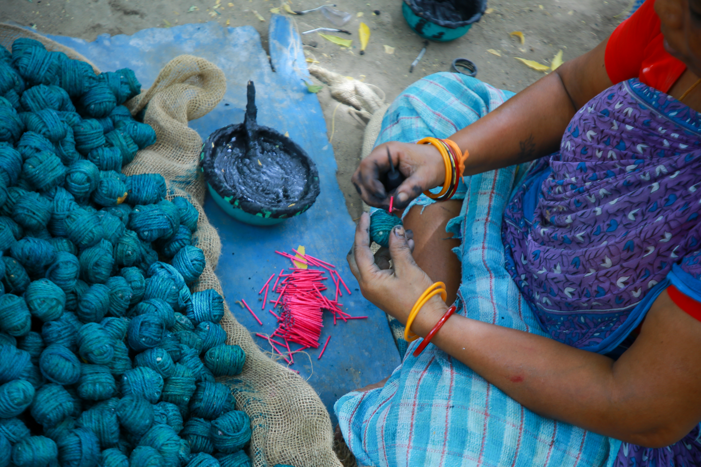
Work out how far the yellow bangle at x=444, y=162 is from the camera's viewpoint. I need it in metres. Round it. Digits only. 0.71
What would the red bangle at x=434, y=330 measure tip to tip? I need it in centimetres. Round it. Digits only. 6
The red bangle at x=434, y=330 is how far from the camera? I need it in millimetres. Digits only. 622
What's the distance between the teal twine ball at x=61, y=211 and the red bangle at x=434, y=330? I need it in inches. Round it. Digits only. 16
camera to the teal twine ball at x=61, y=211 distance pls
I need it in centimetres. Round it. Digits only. 65
